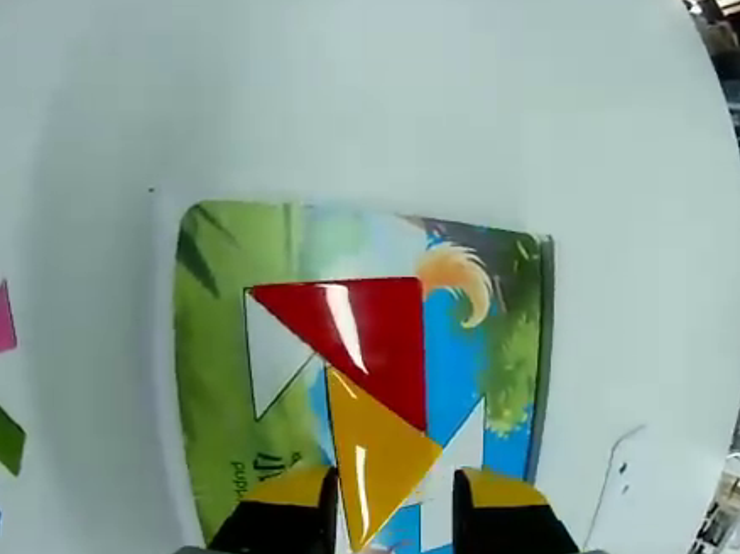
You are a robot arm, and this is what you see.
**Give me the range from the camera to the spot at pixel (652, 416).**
around 0.233 m

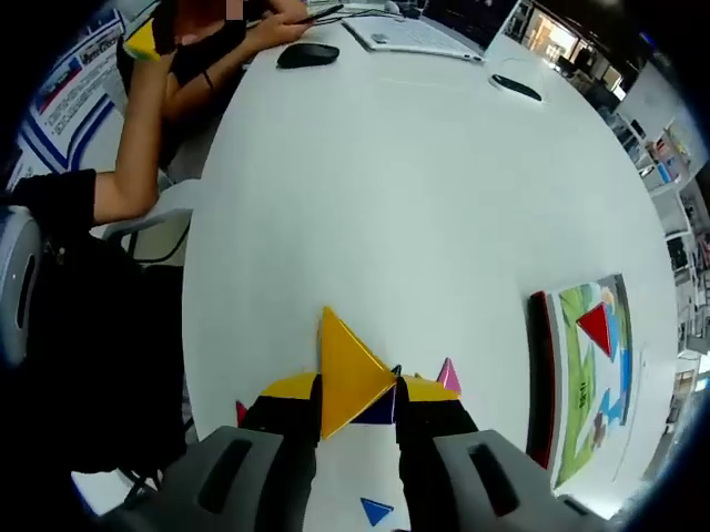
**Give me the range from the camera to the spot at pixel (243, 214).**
around 0.173 m

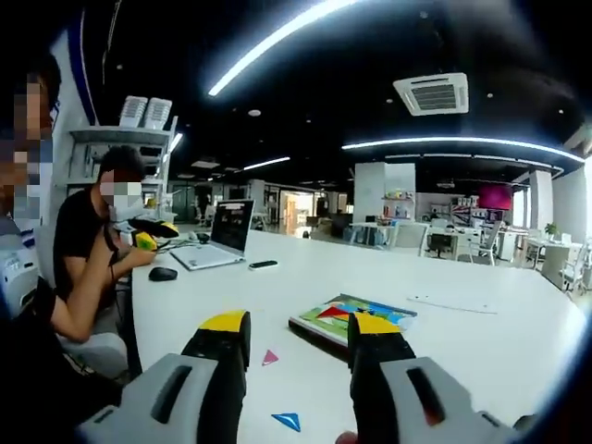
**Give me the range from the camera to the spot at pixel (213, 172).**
around 5.266 m

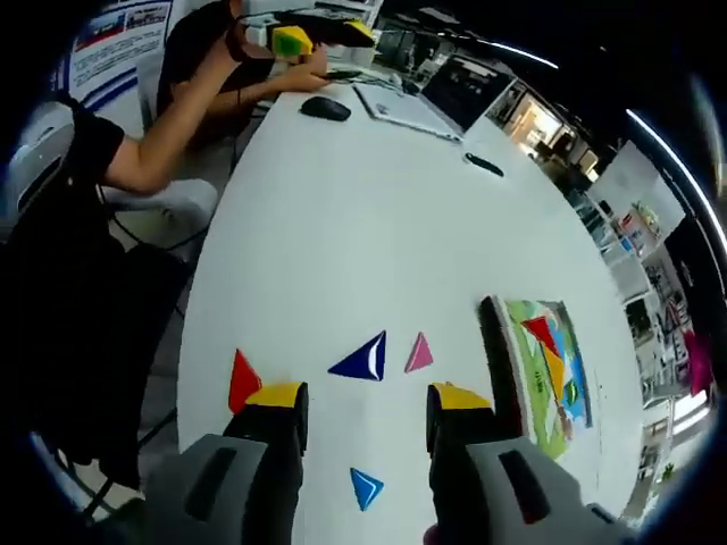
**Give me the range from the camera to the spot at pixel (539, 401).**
around 0.171 m

